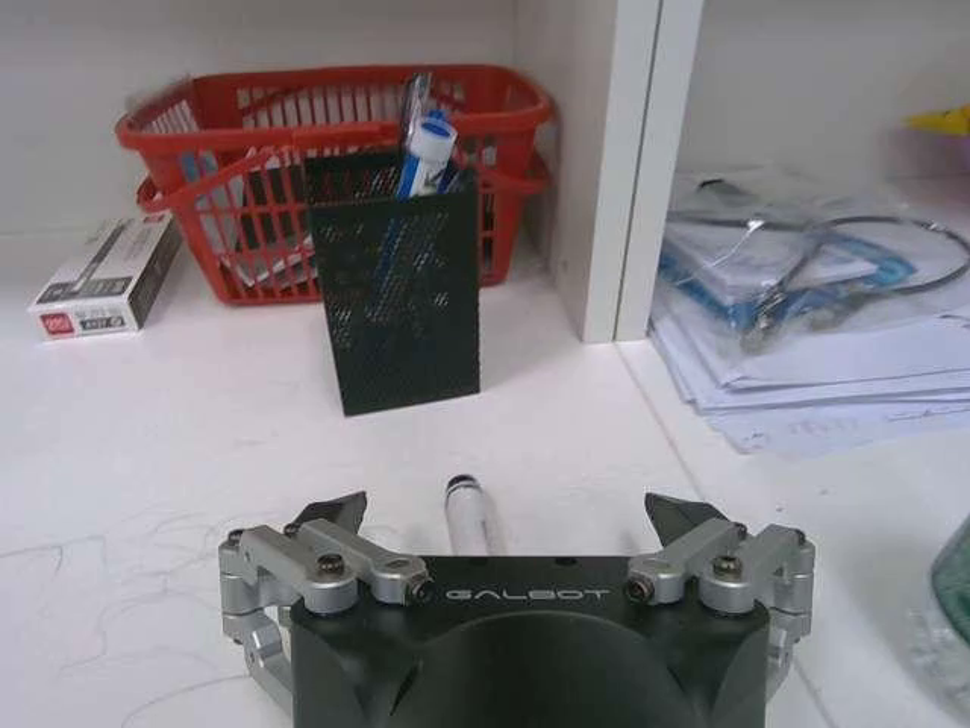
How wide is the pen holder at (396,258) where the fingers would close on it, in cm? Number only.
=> 6.9
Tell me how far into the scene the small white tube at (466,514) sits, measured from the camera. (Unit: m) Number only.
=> 0.231
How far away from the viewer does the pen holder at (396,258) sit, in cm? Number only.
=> 26.0
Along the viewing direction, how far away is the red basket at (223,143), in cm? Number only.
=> 30.8
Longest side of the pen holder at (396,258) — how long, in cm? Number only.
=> 12.9
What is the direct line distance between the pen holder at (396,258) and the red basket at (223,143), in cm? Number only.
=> 12.9
